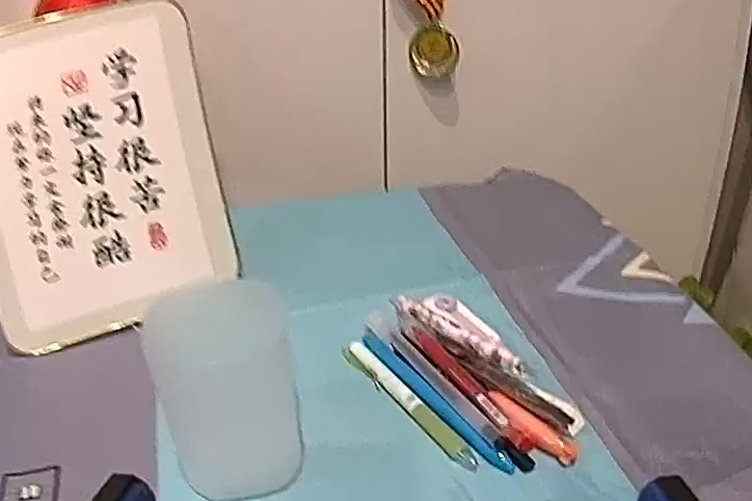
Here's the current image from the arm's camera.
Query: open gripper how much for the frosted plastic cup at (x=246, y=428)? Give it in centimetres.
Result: 7 centimetres.
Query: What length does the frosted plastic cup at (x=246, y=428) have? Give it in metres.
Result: 0.11 metres.
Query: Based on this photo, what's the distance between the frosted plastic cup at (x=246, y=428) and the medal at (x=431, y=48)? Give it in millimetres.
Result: 560 millimetres.
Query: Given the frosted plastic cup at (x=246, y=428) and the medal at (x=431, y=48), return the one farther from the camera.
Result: The medal.
